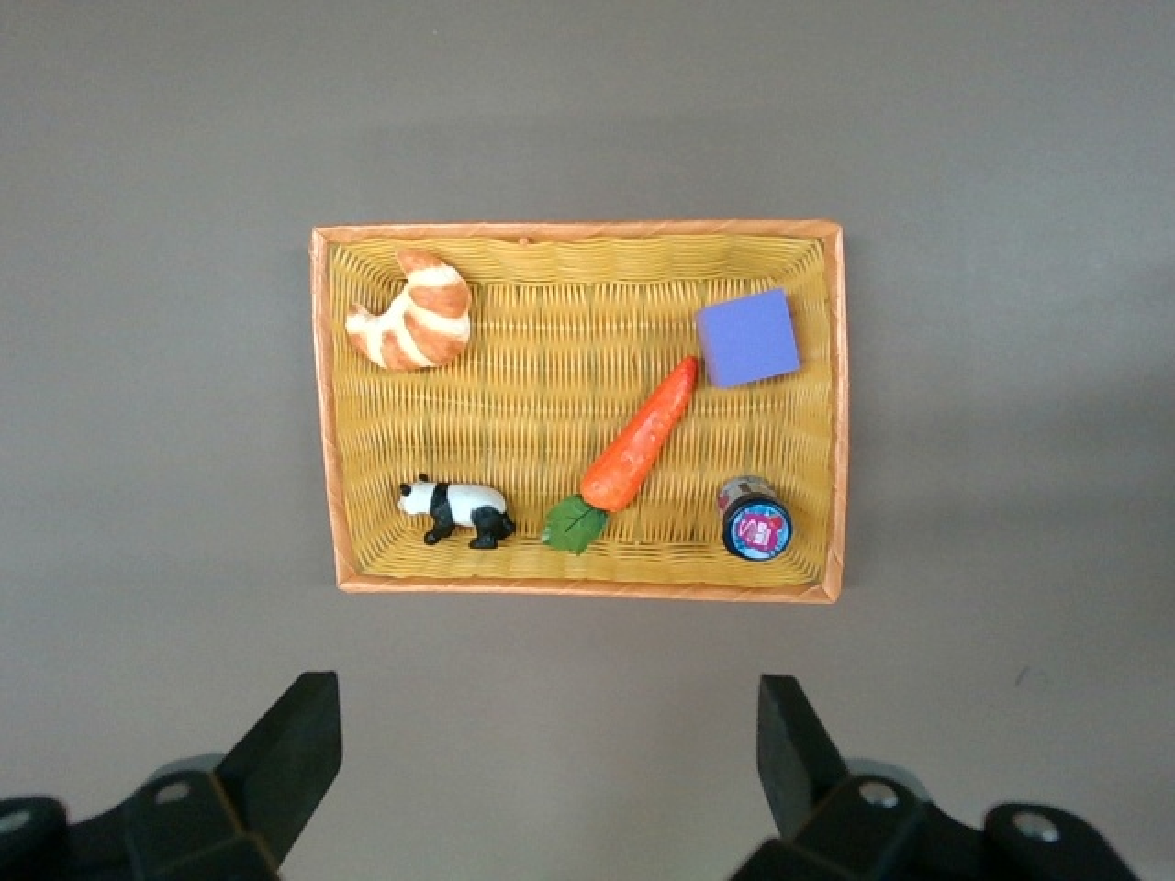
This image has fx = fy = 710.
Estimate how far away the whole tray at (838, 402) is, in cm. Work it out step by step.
True size ≈ 40.0 cm
Opposite edges: (320, 411), (849, 411)
Size in pixels = 849 − 320 = 529 px
Depth = focal length × true size ÷ size in pixels = 710 × 40.0 ÷ 529 = 53.7 cm
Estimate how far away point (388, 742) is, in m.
0.644
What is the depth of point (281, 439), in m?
0.618
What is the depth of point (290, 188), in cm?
59.2
